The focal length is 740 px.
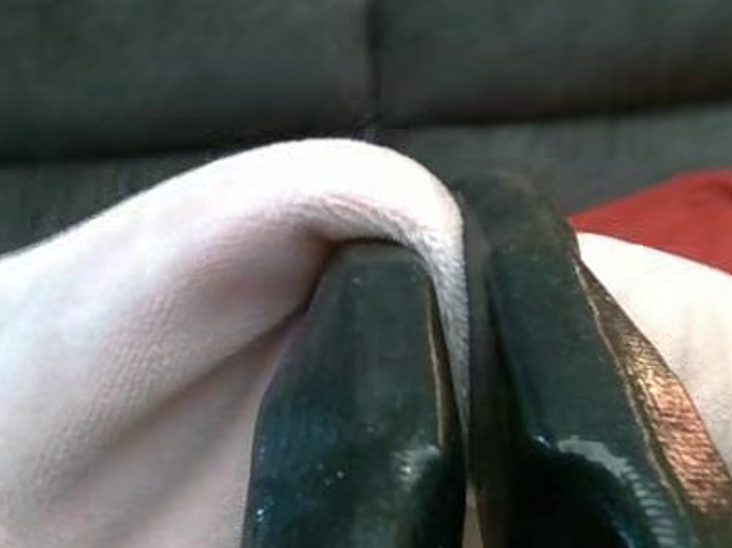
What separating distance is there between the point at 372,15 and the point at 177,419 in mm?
699

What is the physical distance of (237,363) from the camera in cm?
8.1

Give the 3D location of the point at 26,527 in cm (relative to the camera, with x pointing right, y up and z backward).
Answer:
(-4.0, -3.0, -8.5)

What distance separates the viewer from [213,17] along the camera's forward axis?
667 millimetres

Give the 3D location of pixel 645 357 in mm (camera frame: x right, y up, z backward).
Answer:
(24, -7, -65)

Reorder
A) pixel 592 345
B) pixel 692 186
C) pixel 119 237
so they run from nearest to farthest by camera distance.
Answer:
pixel 592 345, pixel 119 237, pixel 692 186

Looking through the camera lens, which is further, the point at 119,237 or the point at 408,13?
the point at 408,13

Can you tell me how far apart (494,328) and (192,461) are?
1.52 inches

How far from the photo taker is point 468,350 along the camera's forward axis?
0.074 meters

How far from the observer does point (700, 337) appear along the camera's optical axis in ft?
0.293

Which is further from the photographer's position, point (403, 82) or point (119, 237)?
point (403, 82)

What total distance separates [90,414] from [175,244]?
2.1 cm

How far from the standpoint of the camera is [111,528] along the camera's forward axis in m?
0.084

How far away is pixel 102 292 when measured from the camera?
79 millimetres

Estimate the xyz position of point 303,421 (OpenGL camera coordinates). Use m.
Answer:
(-0.005, -0.012, -0.061)

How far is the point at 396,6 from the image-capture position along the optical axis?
0.723 metres

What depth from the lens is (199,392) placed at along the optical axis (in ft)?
0.264

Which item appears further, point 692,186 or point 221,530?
point 692,186

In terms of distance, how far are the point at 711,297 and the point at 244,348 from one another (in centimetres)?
5.8

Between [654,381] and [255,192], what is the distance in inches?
1.66

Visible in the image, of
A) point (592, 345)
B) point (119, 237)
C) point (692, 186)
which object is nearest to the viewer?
point (592, 345)

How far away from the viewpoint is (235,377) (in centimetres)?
8.1
